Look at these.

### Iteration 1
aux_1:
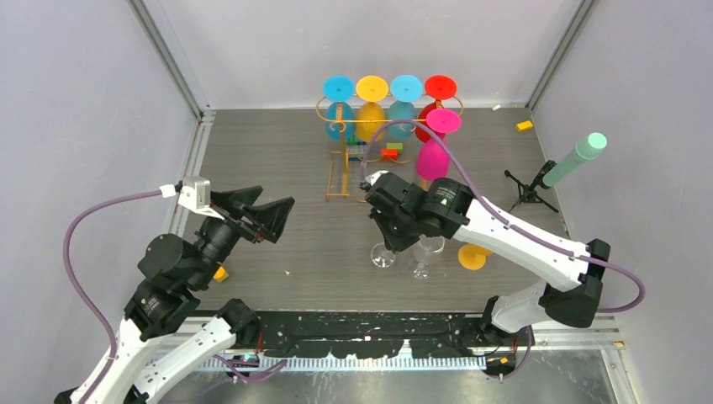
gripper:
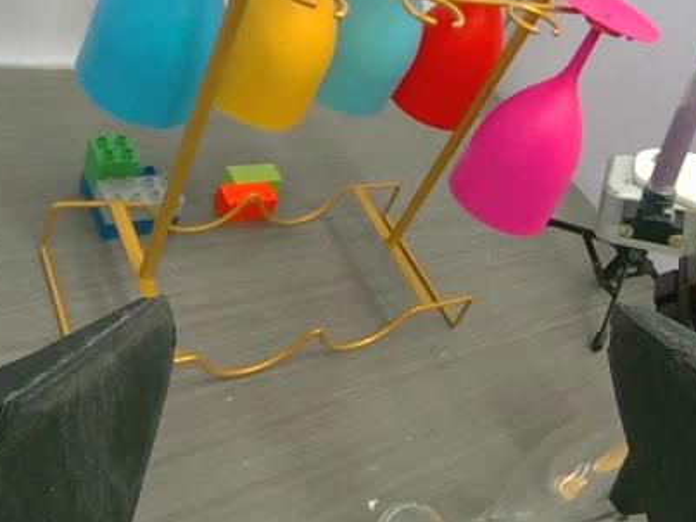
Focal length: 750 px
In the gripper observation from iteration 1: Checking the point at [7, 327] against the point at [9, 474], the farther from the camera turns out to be the point at [7, 327].

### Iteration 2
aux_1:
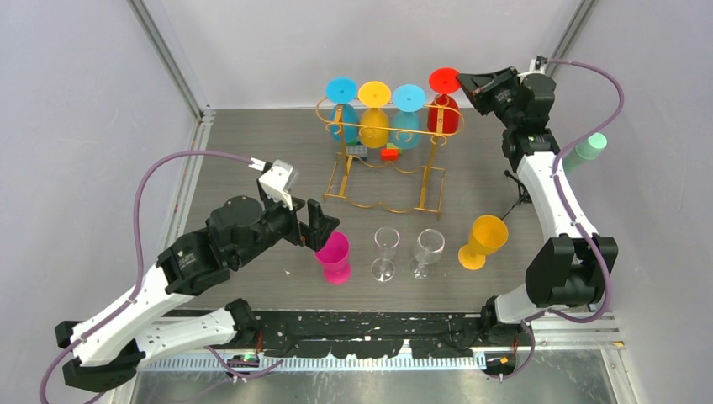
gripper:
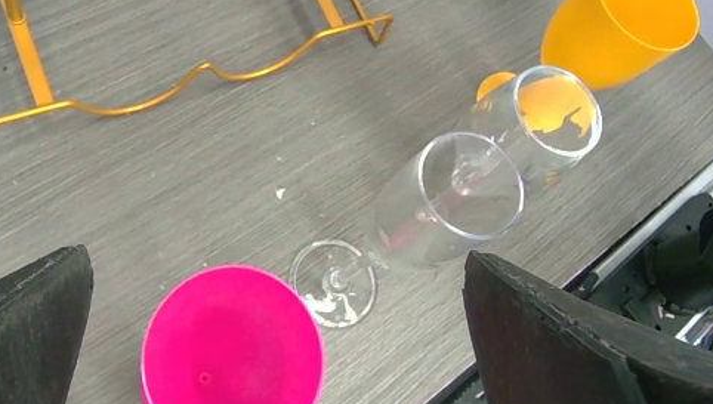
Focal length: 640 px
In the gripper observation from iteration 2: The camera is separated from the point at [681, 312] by 570 millimetres.
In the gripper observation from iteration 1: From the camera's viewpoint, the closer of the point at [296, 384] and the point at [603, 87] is the point at [296, 384].
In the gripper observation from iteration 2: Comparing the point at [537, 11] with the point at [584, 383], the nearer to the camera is the point at [584, 383].
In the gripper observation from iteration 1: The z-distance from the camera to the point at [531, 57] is 1062 millimetres.
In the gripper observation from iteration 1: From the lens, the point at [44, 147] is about 677 millimetres away.
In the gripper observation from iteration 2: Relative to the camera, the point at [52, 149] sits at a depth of 444 millimetres.
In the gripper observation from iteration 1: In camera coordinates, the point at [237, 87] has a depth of 489 millimetres.
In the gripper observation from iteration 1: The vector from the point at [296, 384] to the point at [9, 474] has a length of 521 millimetres.
